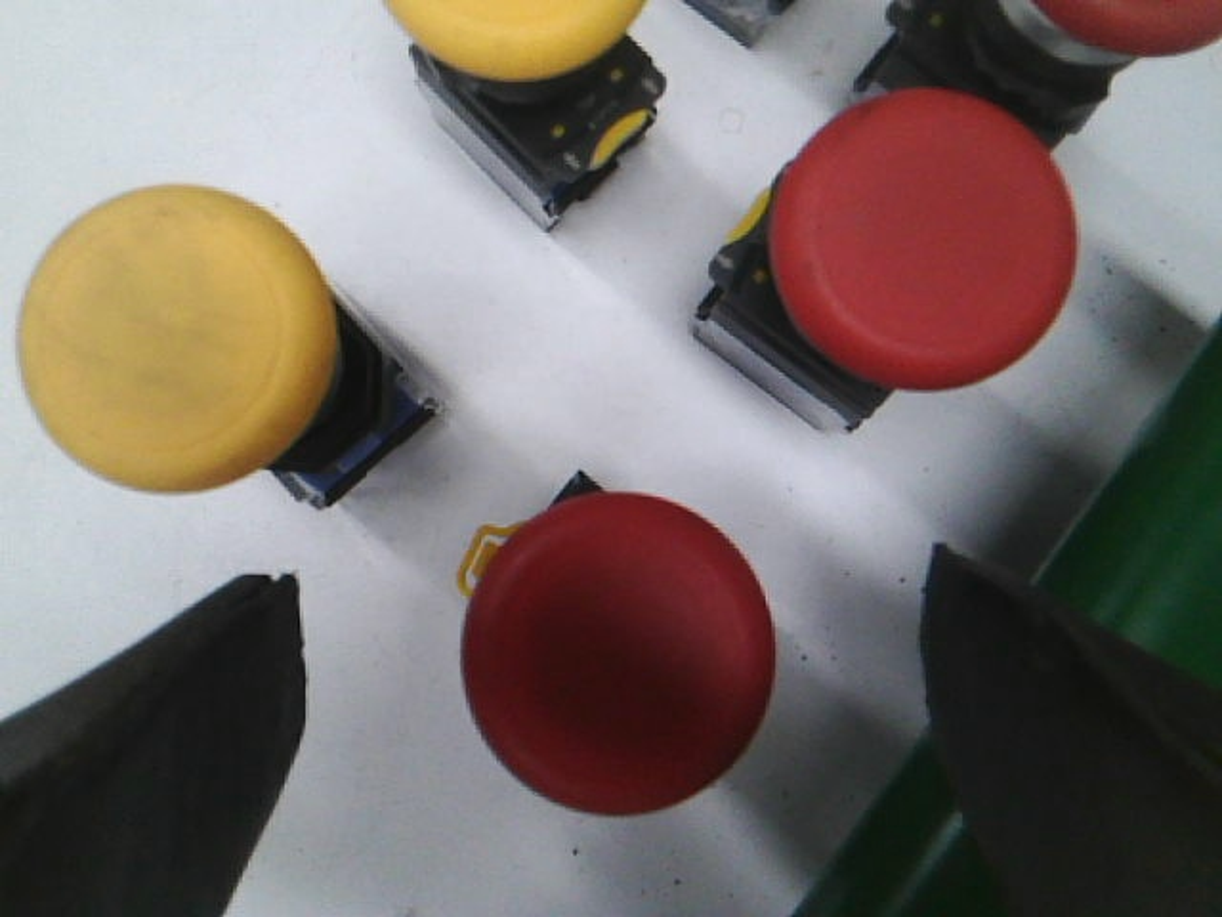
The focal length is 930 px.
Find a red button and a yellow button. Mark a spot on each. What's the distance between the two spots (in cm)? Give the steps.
Red button: at (621, 654), depth ≈ 11.3 cm
Yellow button: at (180, 339), depth ≈ 11.4 cm
Difference across the image ≈ 6.6 cm
Depth difference = 11.4 − 11.3 = 0.1 cm
Straight-line distance = √(difference across the image² + depth difference²) = √(6.6² + 0.1²) = 6.6 cm
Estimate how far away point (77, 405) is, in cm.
11.4
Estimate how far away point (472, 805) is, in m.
0.184
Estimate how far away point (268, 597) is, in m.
0.096
